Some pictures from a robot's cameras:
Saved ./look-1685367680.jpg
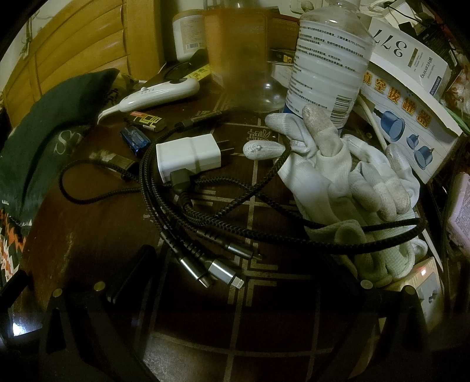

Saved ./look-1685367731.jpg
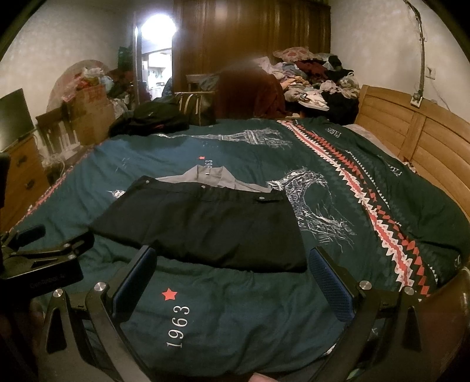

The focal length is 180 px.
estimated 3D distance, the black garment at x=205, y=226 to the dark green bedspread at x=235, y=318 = 22.4 centimetres
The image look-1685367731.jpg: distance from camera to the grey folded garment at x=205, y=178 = 62.0 centimetres
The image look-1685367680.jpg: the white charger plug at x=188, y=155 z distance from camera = 14.1 centimetres
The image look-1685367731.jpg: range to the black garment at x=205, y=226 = 42.9 centimetres
